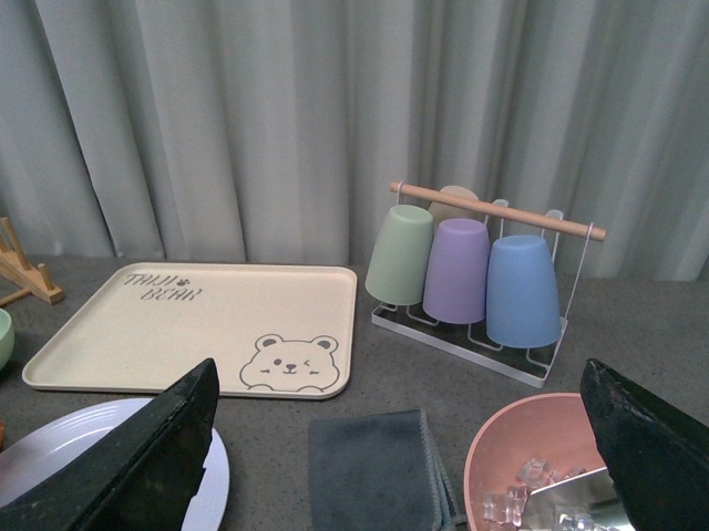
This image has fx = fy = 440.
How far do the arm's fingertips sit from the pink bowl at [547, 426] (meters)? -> 0.33 metres, roughly.
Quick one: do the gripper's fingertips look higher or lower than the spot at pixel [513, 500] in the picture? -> In the picture, the gripper's fingertips appear higher than the spot at pixel [513, 500].
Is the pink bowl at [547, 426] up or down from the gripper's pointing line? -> Move down.
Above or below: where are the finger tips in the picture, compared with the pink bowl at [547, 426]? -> In the picture, the finger tips are above the pink bowl at [547, 426].
